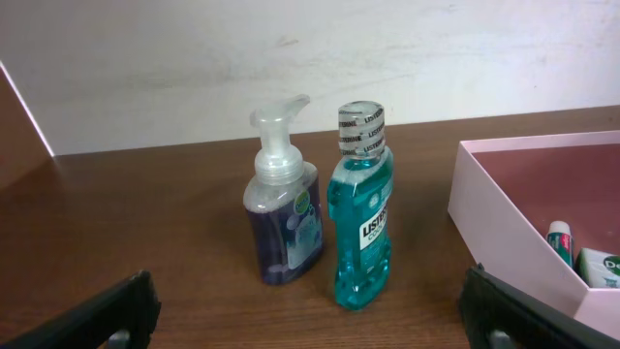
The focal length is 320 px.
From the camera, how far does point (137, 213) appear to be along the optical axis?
0.44 metres

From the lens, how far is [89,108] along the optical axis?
601 mm

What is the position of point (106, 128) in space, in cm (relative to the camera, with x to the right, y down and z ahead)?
(-40.9, -9.3, 62.3)

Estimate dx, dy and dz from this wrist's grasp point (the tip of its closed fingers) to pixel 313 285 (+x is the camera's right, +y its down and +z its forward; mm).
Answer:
(3, 73, 208)

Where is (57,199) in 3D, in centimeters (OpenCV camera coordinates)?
(-40.1, 3.8, 49.2)

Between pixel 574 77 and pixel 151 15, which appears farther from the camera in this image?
pixel 574 77

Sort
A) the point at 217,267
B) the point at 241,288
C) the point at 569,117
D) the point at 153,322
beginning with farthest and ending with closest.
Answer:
1. the point at 569,117
2. the point at 217,267
3. the point at 241,288
4. the point at 153,322

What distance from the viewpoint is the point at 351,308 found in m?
0.27

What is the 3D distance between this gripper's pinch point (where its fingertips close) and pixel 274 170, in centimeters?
16.7

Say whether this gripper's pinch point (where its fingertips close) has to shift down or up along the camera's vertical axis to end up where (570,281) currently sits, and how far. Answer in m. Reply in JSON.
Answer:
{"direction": "down", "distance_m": 0.028}

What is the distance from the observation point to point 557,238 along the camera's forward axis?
0.29 metres

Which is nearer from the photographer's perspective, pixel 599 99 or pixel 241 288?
pixel 241 288

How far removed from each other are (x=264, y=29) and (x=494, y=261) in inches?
18.88

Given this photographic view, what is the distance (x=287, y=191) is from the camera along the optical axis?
26.3 cm

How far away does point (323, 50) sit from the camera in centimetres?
55.3

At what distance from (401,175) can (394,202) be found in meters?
0.07

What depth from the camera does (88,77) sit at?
1.875 ft

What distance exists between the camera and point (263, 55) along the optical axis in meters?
0.56

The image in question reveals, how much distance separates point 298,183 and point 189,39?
41.5 cm

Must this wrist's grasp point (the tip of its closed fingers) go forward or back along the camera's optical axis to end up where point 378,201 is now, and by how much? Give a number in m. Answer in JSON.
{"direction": "forward", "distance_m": 0.129}

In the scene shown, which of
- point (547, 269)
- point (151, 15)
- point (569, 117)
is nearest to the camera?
point (547, 269)

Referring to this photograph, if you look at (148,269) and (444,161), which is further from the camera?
(444,161)

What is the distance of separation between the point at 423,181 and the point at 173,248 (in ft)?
1.10

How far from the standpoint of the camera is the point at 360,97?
0.59 meters

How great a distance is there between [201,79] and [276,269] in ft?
1.38

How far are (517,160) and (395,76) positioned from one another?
0.974 ft

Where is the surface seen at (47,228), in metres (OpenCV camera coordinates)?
(-0.361, 0.073, 0.427)
